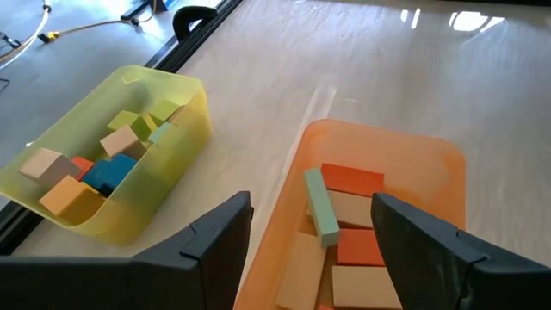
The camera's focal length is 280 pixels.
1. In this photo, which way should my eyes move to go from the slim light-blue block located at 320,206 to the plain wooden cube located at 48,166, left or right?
left
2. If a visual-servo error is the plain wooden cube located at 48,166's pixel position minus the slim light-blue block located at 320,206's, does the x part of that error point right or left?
left
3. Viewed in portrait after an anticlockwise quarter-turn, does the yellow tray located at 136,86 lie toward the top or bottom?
bottom
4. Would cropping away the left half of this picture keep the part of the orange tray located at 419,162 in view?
yes
